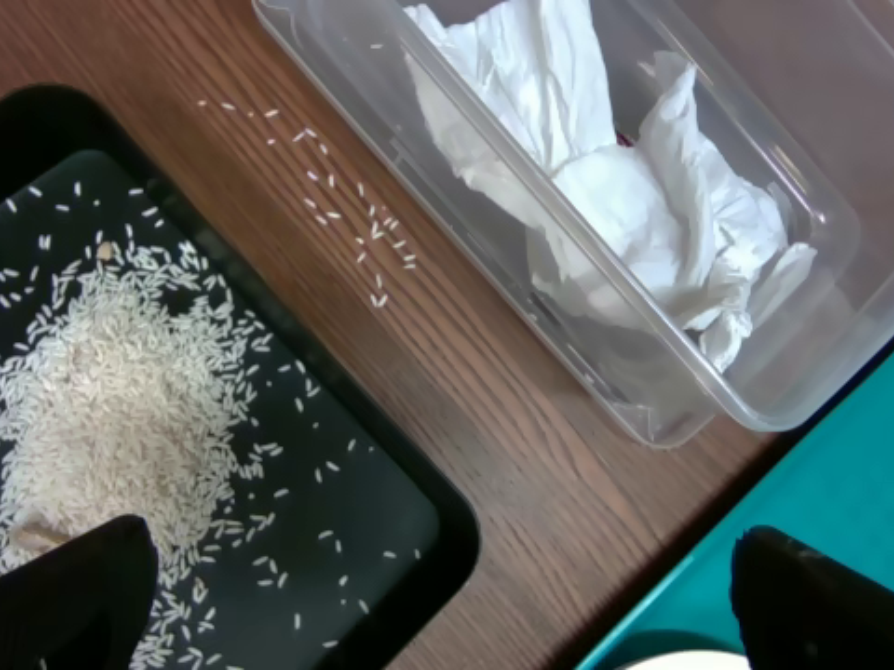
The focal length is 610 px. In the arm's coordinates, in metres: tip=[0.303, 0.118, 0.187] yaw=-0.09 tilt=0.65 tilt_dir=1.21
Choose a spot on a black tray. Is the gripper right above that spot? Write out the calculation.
Black tray: pixel (45, 140)
Where the gripper would land: (362, 476)
Offset right in the image ≈ -0.150 m
Offset up in the image ≈ 0.152 m
Image right, in the arm's axes = (cos(yaw), sin(yaw)) = (cos(-0.09), sin(-0.09)) = (0.996, -0.090)
Image up, in the arm's axes = (-sin(yaw), cos(yaw)) = (0.090, 0.996)
Move = offset right × image right + offset up × image up = -0.150 × (0.996, -0.090) + 0.152 × (0.090, 0.996) = (-0.136, 0.165) m
New position = tip + move = (0.303, 0.118) + (-0.136, 0.165) = (0.167, 0.283) m
Length of the move = √((-0.136)² + 0.165²) = 0.214 m
Lined up (within 0.02 m)? 0.214 ≥ 0.02, so no
